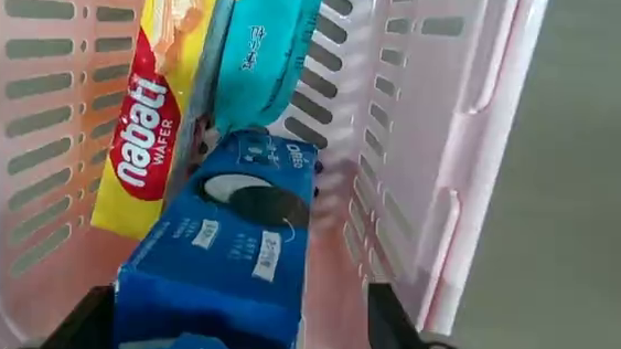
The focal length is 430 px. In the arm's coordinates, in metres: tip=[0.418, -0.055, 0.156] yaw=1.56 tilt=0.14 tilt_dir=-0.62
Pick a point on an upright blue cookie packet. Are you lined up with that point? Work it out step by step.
Upright blue cookie packet: at (218, 275)
Going straight down, the gripper lands at: (246, 287)
Error right in the picture: about -0.007 m
Error up in the picture: about 0.015 m
Picture right, in the arm's axes = (cos(yaw), sin(yaw)) = (cos(1.56), sin(1.56)) = (0.011, 1.000)
Picture up, in the arm's axes = (-sin(yaw), cos(yaw)) = (-1.000, 0.011)
Move = error right * picture right + error up * picture up = -0.007 * (0.011, 1.000) + 0.015 * (-1.000, 0.011) = (-0.015, -0.007) m
Goal = tip + move = (0.418, -0.055) + (-0.015, -0.007) = (0.403, -0.062) m
Length of the move = sqrt((-0.015)^2 + (-0.007)^2) = 0.017 m
Lined up (within 0.02 m)? 0.017 < 0.02, so yes
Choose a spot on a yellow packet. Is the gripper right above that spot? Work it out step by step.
Yellow packet: at (172, 59)
Going straight down, the gripper lands at: (246, 287)
Error right in the picture: about -0.040 m
Error up in the picture: about 0.080 m
Picture right, in the arm's axes = (cos(yaw), sin(yaw)) = (cos(1.56), sin(1.56)) = (0.011, 1.000)
Picture up, in the arm's axes = (-sin(yaw), cos(yaw)) = (-1.000, 0.011)
Move = error right * picture right + error up * picture up = -0.040 * (0.011, 1.000) + 0.080 * (-1.000, 0.011) = (-0.080, -0.039) m
Goal = tip + move = (0.418, -0.055) + (-0.080, -0.039) = (0.338, -0.094) m
Length of the move = sqrt((-0.080)^2 + (-0.039)^2) = 0.089 m
Lined up (within 0.02 m)? 0.089 >= 0.02, so no
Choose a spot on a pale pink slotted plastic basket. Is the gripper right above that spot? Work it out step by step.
Pale pink slotted plastic basket: at (533, 36)
Going straight down, the gripper lands at: (246, 287)
Error right in the picture: about 0.090 m
Error up in the picture: about 0.089 m
Picture right, in the arm's axes = (cos(yaw), sin(yaw)) = (cos(1.56), sin(1.56)) = (0.011, 1.000)
Picture up, in the arm's axes = (-sin(yaw), cos(yaw)) = (-1.000, 0.011)
Move = error right * picture right + error up * picture up = 0.090 * (0.011, 1.000) + 0.089 * (-1.000, 0.011) = (-0.088, 0.091) m
Goal = tip + move = (0.418, -0.055) + (-0.088, 0.091) = (0.330, 0.036) m
Length of the move = sqrt((-0.088)^2 + 0.091^2) = 0.127 m
Lined up (within 0.02 m)? 0.127 >= 0.02, so no
